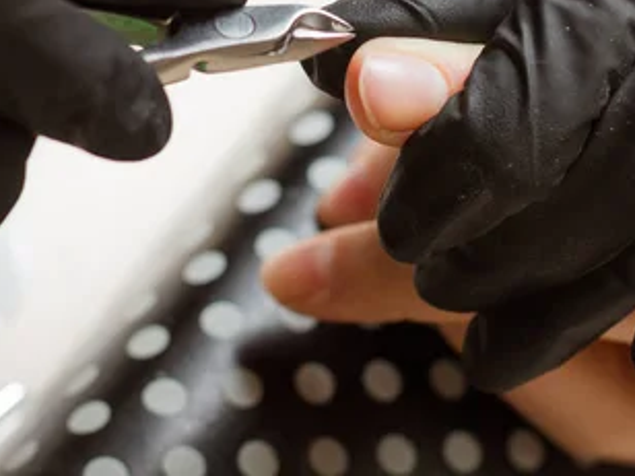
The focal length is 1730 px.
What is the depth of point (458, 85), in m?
0.293
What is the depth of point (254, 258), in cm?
35.4
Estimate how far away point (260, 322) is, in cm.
34.3
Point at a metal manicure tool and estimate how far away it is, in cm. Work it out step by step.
Position in the image: (231, 38)
Edge pixels: (95, 17), (353, 31)
Span in the image = √((353 - 95)² + (31 - 17)²) = 258 px
Real span ≈ 4.2 cm
Depth = focal length · real span / span in the image = 1730 · 4.2 / 258 = 28.2 cm
